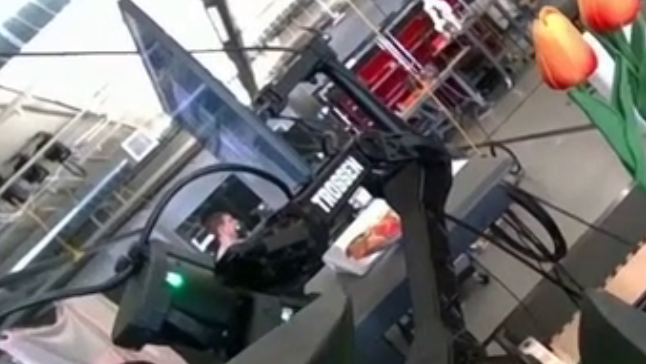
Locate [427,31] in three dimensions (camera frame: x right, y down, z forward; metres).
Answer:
(0.813, -1.146, 4.703)

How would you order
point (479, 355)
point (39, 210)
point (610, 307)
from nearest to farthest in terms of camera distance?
point (610, 307) → point (479, 355) → point (39, 210)

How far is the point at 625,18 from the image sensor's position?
1.160ft

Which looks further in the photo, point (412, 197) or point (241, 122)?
point (241, 122)

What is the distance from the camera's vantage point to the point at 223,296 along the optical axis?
1.429ft

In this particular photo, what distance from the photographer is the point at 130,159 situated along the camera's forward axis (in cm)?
463.5

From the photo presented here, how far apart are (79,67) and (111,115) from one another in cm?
37.6

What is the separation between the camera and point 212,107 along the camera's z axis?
97.4 centimetres

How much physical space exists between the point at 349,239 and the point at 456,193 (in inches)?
7.93

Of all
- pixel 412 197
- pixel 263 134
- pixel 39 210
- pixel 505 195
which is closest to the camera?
pixel 412 197

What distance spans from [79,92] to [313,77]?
3.583m

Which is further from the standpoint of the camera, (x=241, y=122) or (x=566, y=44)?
(x=241, y=122)

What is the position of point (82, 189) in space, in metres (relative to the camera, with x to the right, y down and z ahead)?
(-1.675, 0.063, 4.643)

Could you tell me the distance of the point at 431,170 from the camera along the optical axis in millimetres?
664

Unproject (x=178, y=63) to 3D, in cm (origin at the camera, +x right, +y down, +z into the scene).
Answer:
(-20.0, -16.6, 92.1)

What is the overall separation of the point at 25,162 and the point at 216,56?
1.579 metres

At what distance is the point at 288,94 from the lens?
1330 mm

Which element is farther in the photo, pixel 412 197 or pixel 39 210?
pixel 39 210

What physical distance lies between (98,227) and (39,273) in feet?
1.708

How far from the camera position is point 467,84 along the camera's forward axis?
4754 millimetres

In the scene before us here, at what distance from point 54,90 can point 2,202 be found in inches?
33.82

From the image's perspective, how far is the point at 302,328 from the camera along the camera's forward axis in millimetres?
88

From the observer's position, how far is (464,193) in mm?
1025
